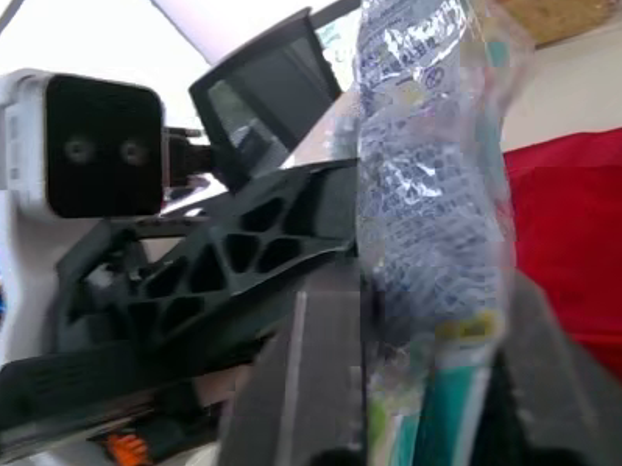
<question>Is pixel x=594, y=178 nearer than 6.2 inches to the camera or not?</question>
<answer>no</answer>
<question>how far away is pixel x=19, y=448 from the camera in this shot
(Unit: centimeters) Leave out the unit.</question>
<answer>13.5</answer>
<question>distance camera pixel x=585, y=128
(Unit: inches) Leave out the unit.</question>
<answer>15.6</answer>
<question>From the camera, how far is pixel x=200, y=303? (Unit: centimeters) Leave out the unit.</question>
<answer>14.3</answer>
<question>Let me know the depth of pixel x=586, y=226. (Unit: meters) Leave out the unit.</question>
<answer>0.313</answer>
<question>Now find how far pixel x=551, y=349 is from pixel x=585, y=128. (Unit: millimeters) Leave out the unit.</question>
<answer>375</answer>
